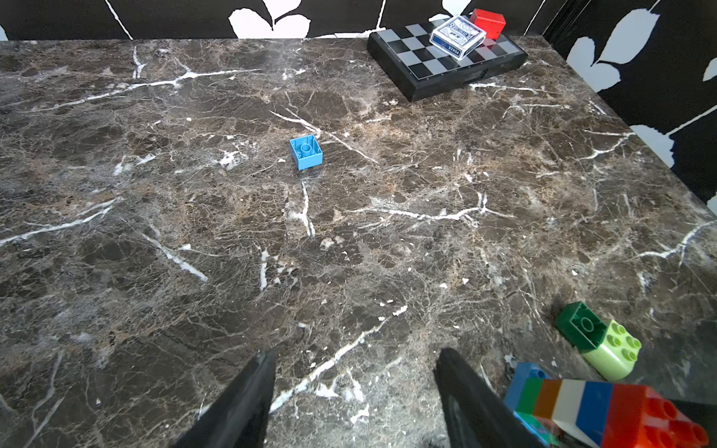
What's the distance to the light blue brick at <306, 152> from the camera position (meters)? 0.311 m
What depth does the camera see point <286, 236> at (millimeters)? 280 mm
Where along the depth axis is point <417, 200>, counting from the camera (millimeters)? 328 mm
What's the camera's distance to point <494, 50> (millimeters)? 473 mm
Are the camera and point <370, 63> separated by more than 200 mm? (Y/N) Y
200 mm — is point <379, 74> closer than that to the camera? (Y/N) N
